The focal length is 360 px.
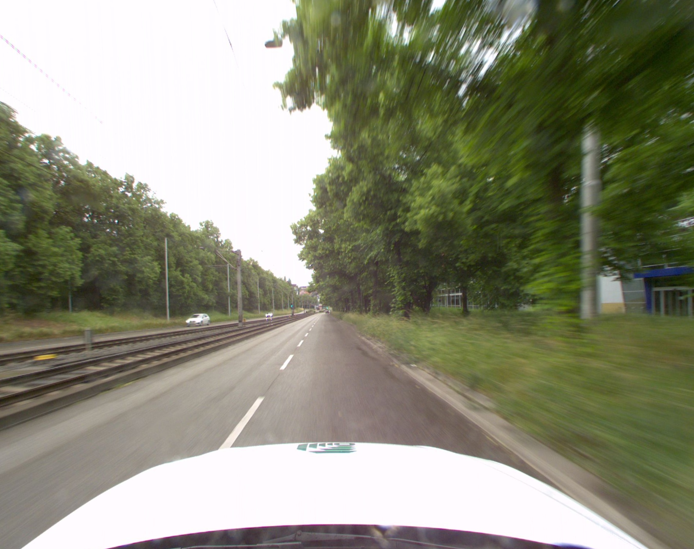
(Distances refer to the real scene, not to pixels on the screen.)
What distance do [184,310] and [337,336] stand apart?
127 feet

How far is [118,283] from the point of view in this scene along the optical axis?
3649 cm

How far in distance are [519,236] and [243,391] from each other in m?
15.6

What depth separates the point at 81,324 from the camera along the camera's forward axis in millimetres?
27809

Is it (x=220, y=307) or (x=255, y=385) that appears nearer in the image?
(x=255, y=385)

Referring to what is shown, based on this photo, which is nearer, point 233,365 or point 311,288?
point 233,365

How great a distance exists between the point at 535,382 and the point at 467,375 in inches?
85.0

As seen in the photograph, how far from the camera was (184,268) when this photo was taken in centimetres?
5124

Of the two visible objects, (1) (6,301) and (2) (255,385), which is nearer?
(2) (255,385)

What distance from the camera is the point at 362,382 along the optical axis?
24.0 feet

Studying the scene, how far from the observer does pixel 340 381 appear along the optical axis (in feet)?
24.3

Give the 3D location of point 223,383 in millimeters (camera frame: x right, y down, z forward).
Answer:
(-2652, 2297, 7241)

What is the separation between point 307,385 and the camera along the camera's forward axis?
708 cm

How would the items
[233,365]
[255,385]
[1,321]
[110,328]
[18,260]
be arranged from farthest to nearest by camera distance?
[110,328] → [18,260] → [1,321] → [233,365] → [255,385]

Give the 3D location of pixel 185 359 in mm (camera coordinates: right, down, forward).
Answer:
(-4988, 2582, 10455)

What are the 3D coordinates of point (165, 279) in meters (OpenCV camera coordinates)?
(-23.79, 0.60, 44.91)

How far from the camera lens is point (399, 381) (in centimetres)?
751

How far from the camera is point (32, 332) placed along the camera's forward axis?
21258 millimetres

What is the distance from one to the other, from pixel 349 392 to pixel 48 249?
94.3 ft

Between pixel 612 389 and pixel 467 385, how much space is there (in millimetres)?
2160

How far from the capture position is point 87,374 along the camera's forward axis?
8.33m

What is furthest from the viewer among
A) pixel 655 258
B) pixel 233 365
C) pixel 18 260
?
pixel 18 260

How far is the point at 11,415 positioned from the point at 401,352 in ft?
29.6
